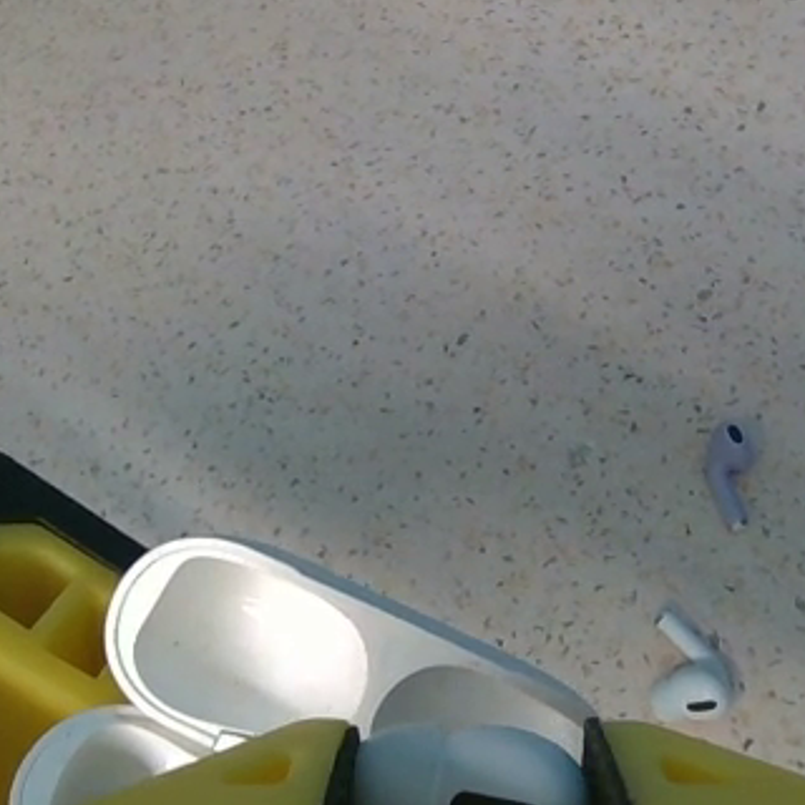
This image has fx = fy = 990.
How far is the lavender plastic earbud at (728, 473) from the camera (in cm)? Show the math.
Real span ≈ 2.8 cm
Edges: (722, 515), (736, 423)
Span in pixels = √((736 - 722)² + (515 - 423)²) = 93 px
Depth = focal length · real span / span in pixels = 990 · 2.8 / 93 = 29.8 cm
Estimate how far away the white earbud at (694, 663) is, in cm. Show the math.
Real span ≈ 2.6 cm
Edges: (694, 625), (694, 720)
Span in pixels = 720 - 625 = 95 px
Depth = focal length · real span / span in pixels = 990 · 2.6 / 95 = 27.1 cm
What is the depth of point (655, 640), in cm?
28.8
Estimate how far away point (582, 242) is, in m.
0.359
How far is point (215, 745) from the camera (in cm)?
10.8
